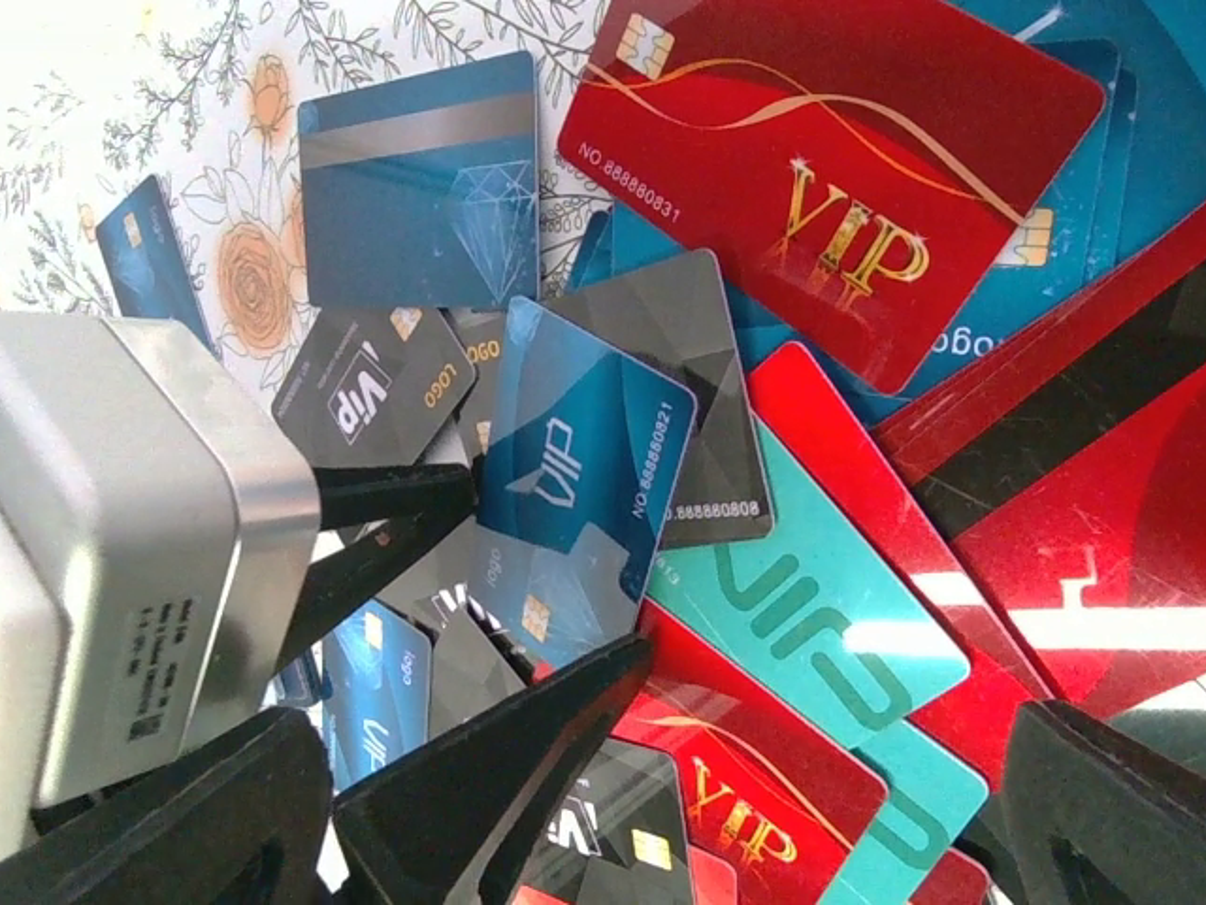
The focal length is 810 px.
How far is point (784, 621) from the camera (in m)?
0.157
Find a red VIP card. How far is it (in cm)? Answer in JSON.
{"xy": [839, 140], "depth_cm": 13.2}
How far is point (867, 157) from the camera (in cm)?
13.0
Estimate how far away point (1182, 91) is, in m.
0.107
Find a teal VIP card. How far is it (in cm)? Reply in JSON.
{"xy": [801, 604], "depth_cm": 15.4}
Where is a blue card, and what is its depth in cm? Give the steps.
Pixel: (417, 146)
Edges: (415, 75), (426, 305)
Apparent size = √((426 - 415)² + (305 - 75)²) = 230 px
Real size ≈ 5.3 cm
Depth = focal length · real size / apparent size = 810 · 5.3 / 230 = 18.7 cm
